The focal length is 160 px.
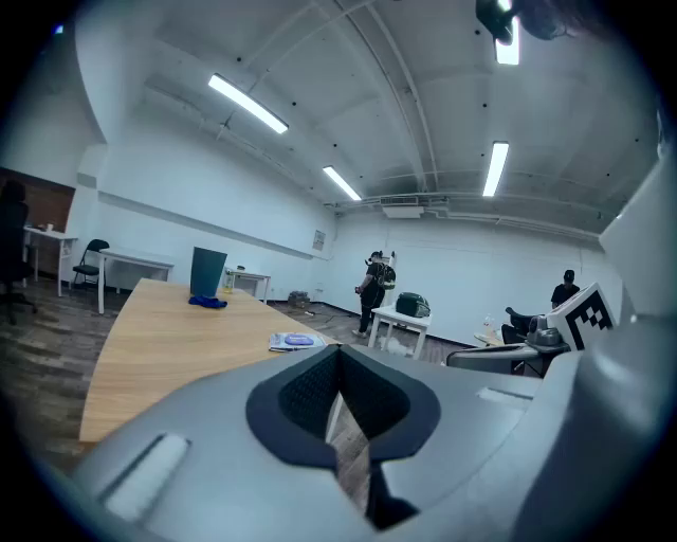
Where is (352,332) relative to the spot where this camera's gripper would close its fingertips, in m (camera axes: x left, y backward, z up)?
(-0.286, -2.795, -1.219)

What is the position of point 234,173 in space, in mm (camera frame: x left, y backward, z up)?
(1972, -2494, 1789)

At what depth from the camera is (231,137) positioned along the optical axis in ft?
6.939

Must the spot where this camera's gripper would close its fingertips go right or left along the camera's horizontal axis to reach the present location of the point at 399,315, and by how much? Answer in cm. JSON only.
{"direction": "right", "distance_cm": 63.5}

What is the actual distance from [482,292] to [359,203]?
3712mm

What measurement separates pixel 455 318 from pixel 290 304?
3.961m

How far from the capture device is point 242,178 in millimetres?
2650

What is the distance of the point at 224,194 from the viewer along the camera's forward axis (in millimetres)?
2451

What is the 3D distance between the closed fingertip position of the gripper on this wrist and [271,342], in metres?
0.524

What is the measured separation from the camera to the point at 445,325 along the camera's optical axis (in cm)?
304.8

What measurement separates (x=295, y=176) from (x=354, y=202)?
5.701 feet

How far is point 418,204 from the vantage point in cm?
320.6

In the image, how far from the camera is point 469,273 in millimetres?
2980

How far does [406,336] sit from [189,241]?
4.535 metres

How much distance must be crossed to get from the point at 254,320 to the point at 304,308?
3362mm

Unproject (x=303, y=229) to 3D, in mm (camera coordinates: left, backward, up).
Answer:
(914, -4147, 993)

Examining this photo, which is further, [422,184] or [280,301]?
[280,301]

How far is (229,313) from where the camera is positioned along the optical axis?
2.239 feet

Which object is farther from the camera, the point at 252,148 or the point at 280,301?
the point at 280,301

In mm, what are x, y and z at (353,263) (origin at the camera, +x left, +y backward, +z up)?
(-479, -4618, 97)

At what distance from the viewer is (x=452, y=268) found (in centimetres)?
321.6

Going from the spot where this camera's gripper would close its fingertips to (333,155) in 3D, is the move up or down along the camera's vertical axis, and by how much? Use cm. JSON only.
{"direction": "up", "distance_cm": 228.4}

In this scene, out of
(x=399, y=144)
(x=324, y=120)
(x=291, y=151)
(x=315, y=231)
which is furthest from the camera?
(x=315, y=231)

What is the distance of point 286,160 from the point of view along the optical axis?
9.744ft

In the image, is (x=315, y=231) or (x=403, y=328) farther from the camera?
(x=315, y=231)

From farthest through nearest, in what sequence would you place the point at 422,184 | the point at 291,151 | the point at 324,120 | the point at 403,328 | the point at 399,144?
the point at 403,328
the point at 422,184
the point at 291,151
the point at 399,144
the point at 324,120

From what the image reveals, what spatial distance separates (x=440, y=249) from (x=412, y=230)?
2.896ft
